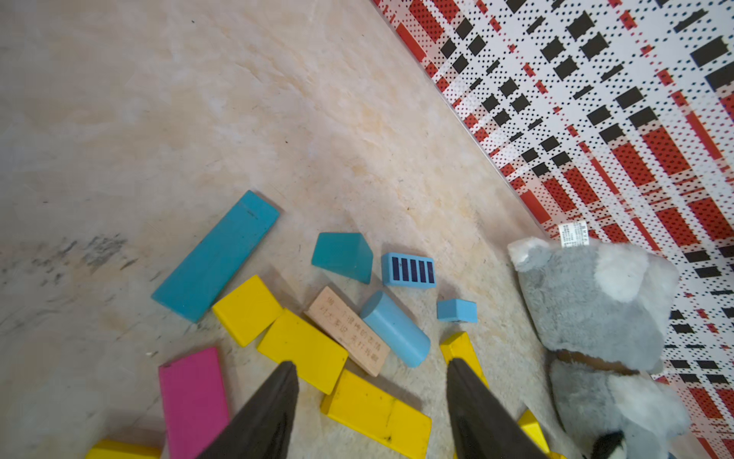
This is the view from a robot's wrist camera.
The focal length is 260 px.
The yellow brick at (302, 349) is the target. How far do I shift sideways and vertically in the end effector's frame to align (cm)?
The sideways and vertical offset from the gripper's axis to the yellow brick at (302, 349) is 4.8 cm left and 6.6 cm down.
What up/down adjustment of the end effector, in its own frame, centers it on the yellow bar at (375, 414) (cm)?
The TCP, moving up or down in the gripper's frame to center on the yellow bar at (375, 414), needs to go 11.6 cm down.
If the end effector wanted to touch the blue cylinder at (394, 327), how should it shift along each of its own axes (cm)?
In the end effector's frame, the offset from the fingertips to the blue cylinder at (394, 327) is 1.9 cm right, 7.6 cm down and 9.1 cm forward.
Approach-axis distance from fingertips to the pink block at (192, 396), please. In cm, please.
The fingertips would come level with the pink block at (192, 396) after a forward move of 2.5 cm.
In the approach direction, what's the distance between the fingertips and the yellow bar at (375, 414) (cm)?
To be level with the yellow bar at (375, 414), the gripper must still advance 5.0 cm.
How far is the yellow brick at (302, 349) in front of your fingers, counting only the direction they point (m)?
Projected onto the approach axis, the distance from the fingertips to the yellow brick at (302, 349) comes to 0.063 m.
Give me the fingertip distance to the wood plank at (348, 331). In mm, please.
Distance from the claw tips to the wood plank at (348, 331) is estimated at 112 mm.
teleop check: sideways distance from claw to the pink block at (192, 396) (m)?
Lining my fingers up with the pink block at (192, 396) takes a sideways move of 0.100 m left.
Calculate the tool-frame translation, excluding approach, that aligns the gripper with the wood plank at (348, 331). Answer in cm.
To center the wood plank at (348, 331) on the tool axis, the gripper moves 1.7 cm left and 7.2 cm down.
